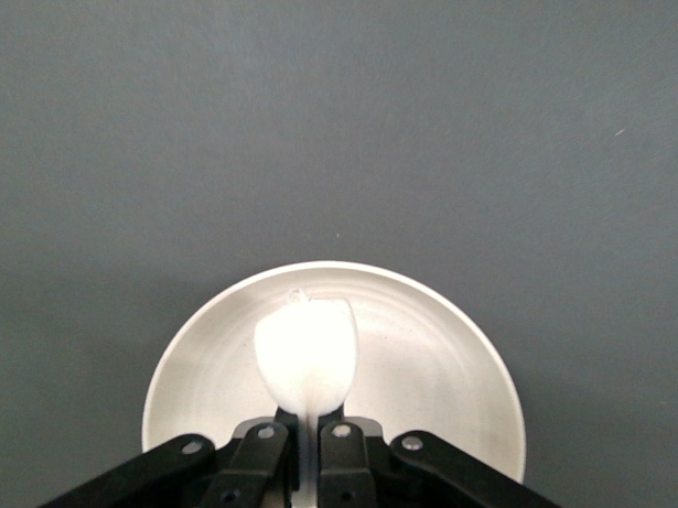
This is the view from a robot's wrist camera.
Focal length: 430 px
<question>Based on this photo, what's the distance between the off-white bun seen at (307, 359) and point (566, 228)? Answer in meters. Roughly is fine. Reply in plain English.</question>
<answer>The 3D distance between the off-white bun seen at (307, 359) and point (566, 228) comes to 0.17 m.</answer>
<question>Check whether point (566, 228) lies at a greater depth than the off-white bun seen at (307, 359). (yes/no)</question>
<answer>yes</answer>
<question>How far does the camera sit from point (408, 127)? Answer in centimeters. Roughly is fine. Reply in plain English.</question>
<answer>The distance between the lens and point (408, 127) is 23 cm.</answer>
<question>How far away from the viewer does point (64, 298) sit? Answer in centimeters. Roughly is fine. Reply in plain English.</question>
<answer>Seen from the camera, point (64, 298) lies at a depth of 25 cm.</answer>
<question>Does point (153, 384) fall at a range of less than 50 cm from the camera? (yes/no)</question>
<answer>yes</answer>
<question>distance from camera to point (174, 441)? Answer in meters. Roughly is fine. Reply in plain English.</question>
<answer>The distance from the camera to point (174, 441) is 0.11 m.</answer>
